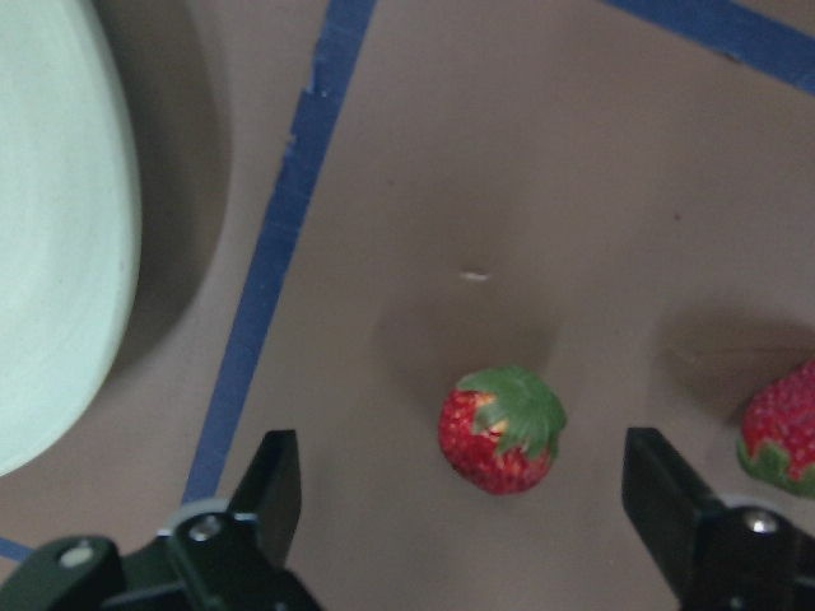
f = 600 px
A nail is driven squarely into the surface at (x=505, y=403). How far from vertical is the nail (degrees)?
54°.

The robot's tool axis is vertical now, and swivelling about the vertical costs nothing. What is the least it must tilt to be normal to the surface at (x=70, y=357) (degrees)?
30°.

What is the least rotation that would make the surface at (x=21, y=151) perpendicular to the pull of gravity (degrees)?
7°.

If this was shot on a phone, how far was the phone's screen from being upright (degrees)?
65°.

